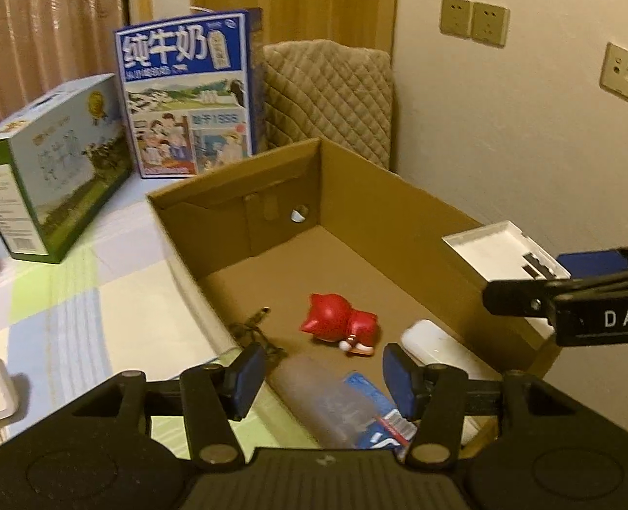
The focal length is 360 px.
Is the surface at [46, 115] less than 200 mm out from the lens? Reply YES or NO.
NO
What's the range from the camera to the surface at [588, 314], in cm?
About 11.2 cm.
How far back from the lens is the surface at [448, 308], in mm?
Looks like 349 mm.
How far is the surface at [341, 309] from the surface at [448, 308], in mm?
I'd say 114 mm.
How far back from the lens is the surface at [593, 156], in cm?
It's roughly 50.5 cm from the lens.
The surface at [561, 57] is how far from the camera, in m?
Around 0.478 m.
